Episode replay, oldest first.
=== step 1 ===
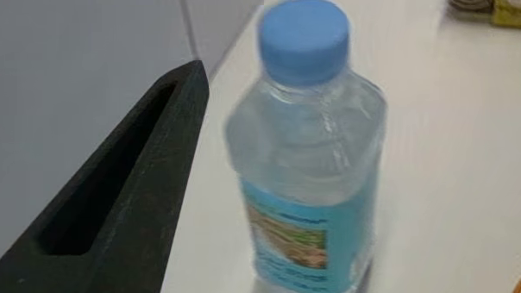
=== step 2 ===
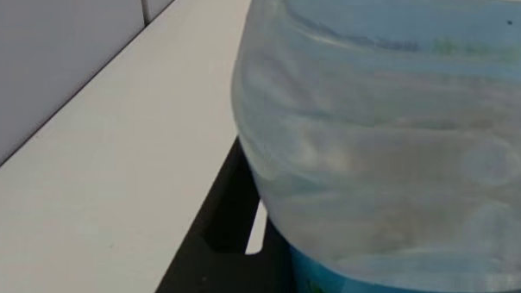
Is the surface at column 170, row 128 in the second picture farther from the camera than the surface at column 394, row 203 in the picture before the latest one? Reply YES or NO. NO
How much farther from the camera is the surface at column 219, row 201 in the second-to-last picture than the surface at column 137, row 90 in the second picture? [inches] 4.7
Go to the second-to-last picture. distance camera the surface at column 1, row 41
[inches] 9.7
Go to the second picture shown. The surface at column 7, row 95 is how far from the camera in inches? 8.4
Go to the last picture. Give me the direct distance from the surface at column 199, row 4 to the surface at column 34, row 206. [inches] 4.8
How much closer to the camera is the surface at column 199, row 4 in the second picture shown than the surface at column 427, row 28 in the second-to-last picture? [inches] 6.1
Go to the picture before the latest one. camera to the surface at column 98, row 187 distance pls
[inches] 3.7
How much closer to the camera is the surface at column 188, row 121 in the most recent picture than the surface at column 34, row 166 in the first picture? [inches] 1.8
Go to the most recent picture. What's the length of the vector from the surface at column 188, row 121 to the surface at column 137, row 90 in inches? 1.1
